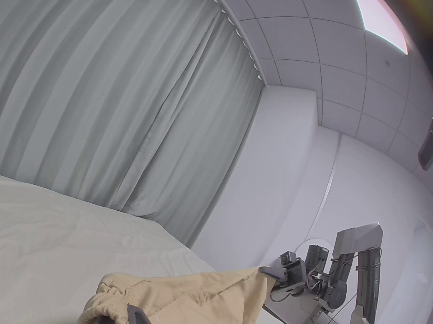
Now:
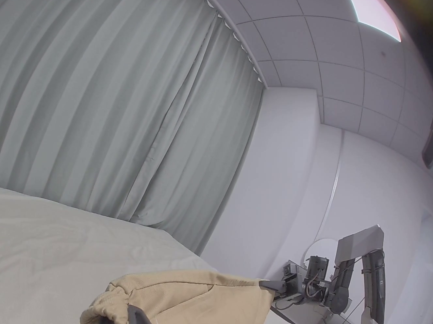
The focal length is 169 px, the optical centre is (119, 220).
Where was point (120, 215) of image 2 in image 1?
[112, 204]
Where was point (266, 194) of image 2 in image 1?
[258, 191]
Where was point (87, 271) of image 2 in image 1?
[74, 257]
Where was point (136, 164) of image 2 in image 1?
[130, 154]
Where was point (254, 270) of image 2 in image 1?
[244, 264]
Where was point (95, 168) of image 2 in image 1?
[88, 156]
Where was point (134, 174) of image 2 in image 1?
[127, 164]
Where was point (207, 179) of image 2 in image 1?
[200, 173]
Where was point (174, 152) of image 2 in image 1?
[169, 144]
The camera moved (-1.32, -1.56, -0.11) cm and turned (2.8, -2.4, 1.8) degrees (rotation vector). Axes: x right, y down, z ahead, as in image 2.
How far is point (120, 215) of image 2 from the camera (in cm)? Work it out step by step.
Same point in image 1: (112, 204)
Lens distortion: small
Corrected for the turn = (112, 204) rotated by (-2.8, 2.4, -1.8) degrees = (119, 212)
Parallax in y = 212 - 215 = -3 px, too small to triangulate
Estimated depth ≈ 141.6 cm
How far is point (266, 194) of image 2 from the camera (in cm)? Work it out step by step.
Same point in image 1: (258, 191)
Lens distortion: too large to triangulate
Estimated depth ≈ 162.4 cm
